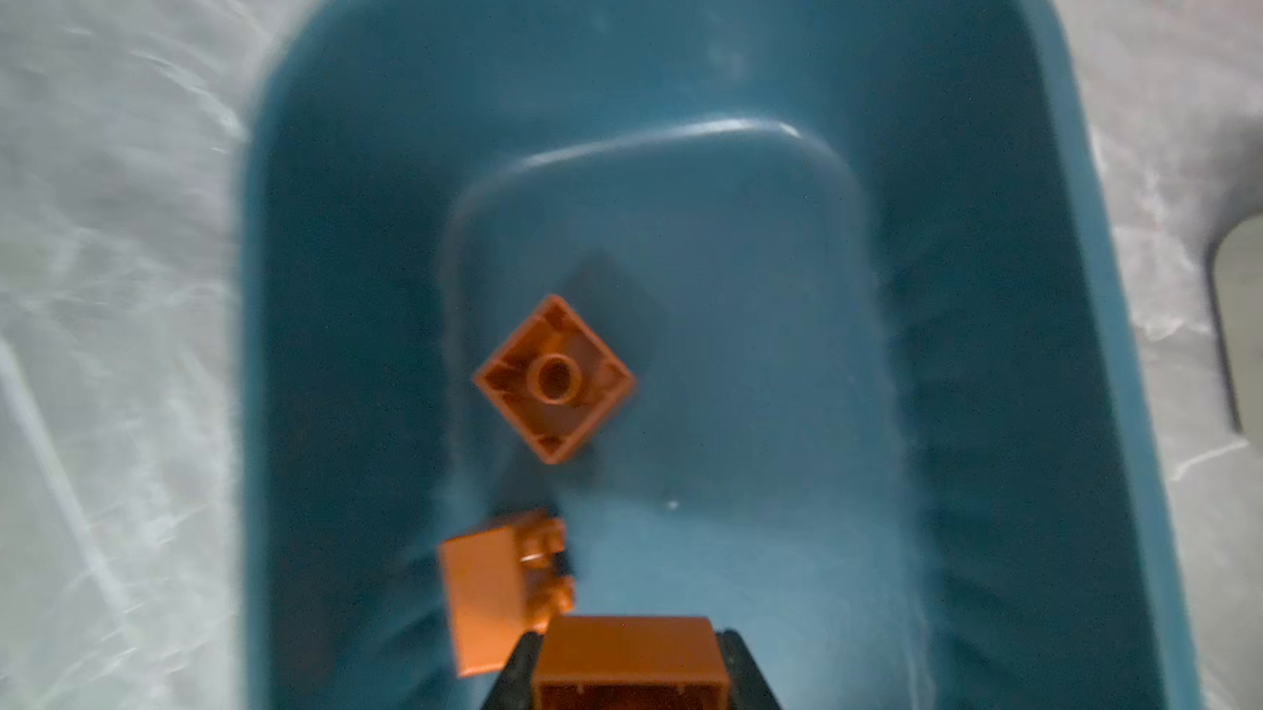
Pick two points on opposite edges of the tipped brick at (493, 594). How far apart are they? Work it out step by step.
Actual span ~ 3.4 cm
Edges: (448, 601), (573, 583)
Span in the image = sqrt((573 - 448)**2 + (601 - 583)**2) = 126 px
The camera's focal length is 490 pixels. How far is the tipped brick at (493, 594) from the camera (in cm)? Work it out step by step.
Distance = focal length * actual span / span in the image = 490 * 3.4 / 126 = 13.2 cm
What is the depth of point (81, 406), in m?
0.180
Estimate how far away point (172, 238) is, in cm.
18.1
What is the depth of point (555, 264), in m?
0.157
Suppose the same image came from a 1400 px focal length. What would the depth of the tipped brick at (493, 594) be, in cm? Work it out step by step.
Distance = focal length * actual span / span in the image = 1400 * 3.4 / 126 = 37.8 cm
